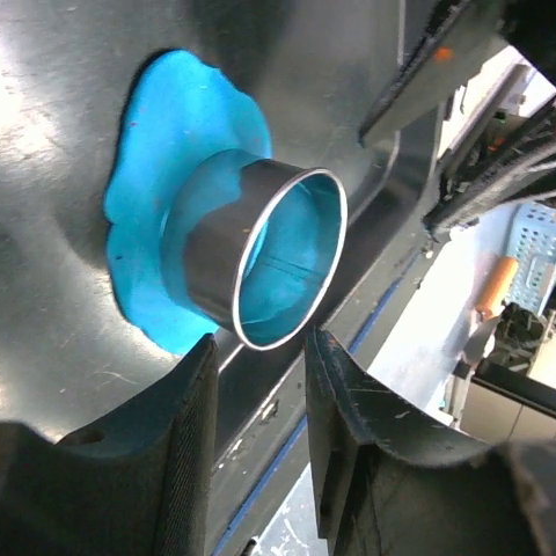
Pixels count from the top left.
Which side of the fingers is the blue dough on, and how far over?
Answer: 2.5 cm left to line up with the blue dough.
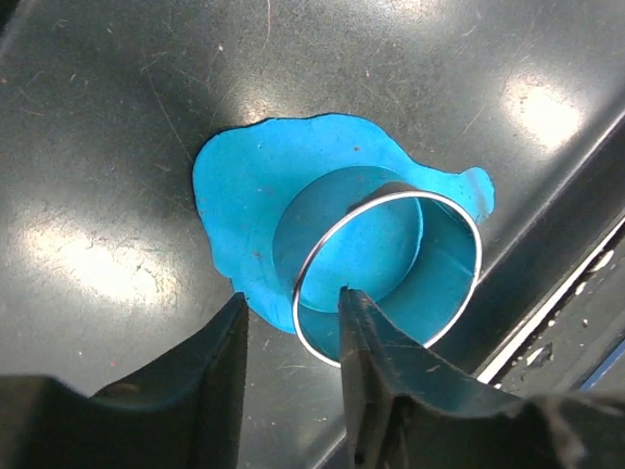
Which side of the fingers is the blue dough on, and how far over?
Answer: 1.3 cm left to line up with the blue dough.
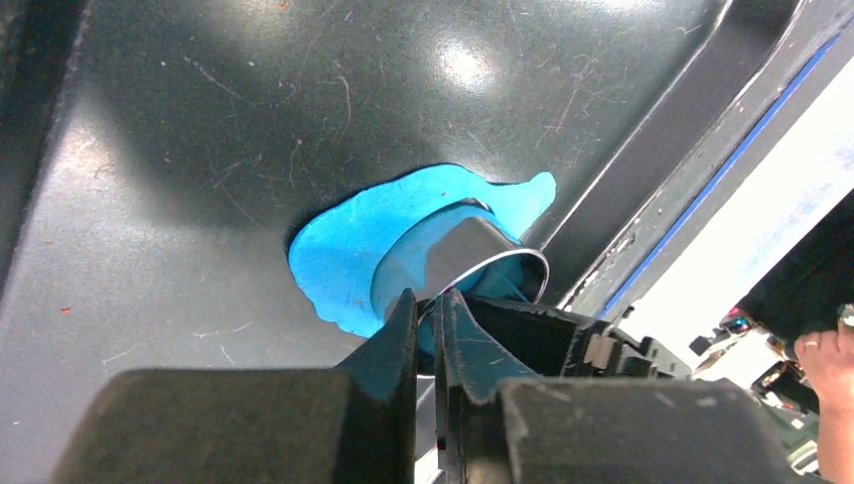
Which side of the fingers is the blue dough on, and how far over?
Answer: 3.4 cm left to line up with the blue dough.
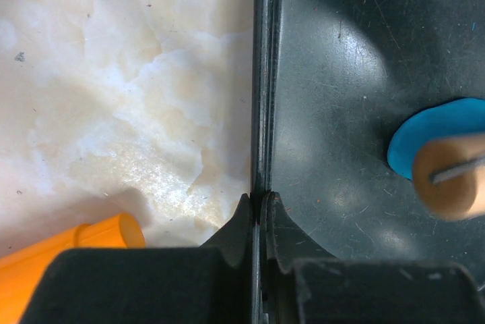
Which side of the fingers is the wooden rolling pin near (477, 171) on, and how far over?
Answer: 9.3 cm right to line up with the wooden rolling pin near (477, 171).
